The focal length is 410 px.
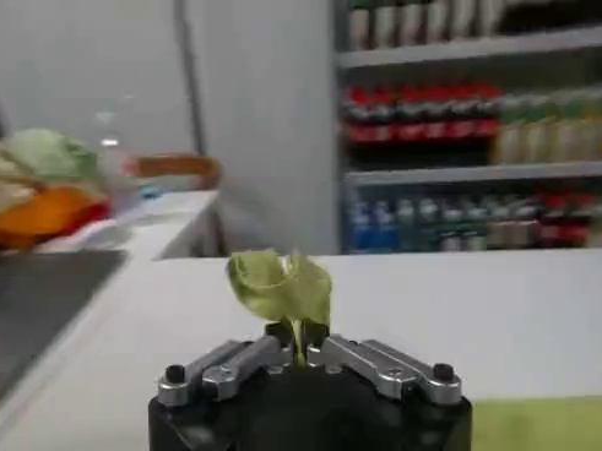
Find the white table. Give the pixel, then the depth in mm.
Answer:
[516, 319], 452 mm

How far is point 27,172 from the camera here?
29.10 inches

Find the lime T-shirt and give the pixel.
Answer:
[281,287]

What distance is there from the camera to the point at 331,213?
1978 millimetres

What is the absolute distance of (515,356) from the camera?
0.399 m

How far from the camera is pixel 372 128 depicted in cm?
127.3

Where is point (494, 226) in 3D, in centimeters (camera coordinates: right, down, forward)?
(61.4, 0.3, 133.2)

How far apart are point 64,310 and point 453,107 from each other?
1161mm

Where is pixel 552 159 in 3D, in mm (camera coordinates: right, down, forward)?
(752, -197, 1268)

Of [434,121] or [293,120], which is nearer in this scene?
[434,121]

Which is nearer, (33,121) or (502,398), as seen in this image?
(502,398)

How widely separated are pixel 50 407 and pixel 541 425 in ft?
1.379

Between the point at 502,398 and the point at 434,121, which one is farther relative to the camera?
the point at 434,121

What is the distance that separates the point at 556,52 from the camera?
4.887 feet

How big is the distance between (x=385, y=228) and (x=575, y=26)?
2.505ft

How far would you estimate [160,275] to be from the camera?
1.965ft

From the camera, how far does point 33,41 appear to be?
71.55 inches

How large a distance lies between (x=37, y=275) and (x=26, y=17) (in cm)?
179.9

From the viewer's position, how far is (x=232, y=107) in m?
1.840
